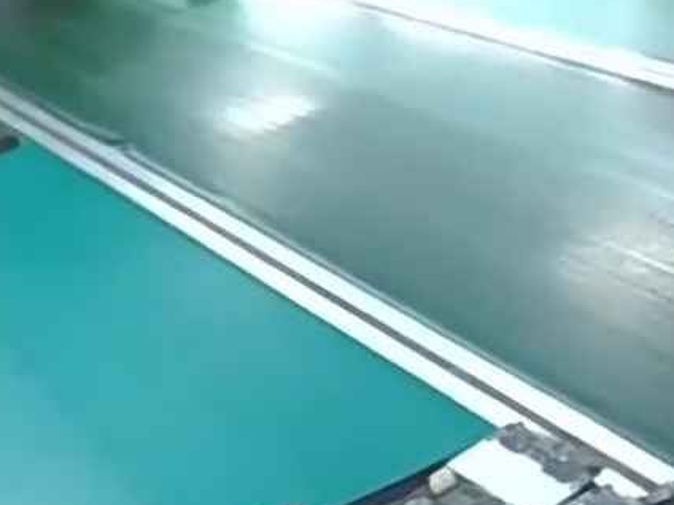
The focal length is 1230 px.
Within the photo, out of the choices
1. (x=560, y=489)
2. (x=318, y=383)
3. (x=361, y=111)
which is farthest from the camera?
(x=361, y=111)

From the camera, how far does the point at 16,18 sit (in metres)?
2.437

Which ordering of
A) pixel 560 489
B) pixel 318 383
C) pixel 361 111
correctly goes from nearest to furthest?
pixel 560 489 < pixel 318 383 < pixel 361 111

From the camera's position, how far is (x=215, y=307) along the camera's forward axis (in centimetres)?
92.4

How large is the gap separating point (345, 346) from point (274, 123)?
1.146 m

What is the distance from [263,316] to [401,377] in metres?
0.156

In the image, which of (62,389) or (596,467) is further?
(62,389)

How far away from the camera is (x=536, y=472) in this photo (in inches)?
25.08

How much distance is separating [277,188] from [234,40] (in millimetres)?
235

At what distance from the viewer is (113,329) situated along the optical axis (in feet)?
3.066

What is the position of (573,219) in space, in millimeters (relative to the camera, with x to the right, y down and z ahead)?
(332, -46, 1721)

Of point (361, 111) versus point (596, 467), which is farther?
point (361, 111)

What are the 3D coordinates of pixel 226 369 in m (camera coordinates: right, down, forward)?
(-0.077, 0.082, 0.864)

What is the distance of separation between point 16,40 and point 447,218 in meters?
1.027

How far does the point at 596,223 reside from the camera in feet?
5.618

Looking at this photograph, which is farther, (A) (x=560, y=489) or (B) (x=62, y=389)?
(B) (x=62, y=389)

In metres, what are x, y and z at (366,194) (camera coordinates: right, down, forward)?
(0.045, -0.086, 1.854)

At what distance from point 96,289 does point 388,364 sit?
290 mm

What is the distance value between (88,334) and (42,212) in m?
0.193

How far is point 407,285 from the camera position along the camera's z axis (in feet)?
6.049

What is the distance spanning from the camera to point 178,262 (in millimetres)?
988

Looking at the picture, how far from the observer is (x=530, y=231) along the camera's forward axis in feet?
5.687

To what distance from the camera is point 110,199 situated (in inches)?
42.90
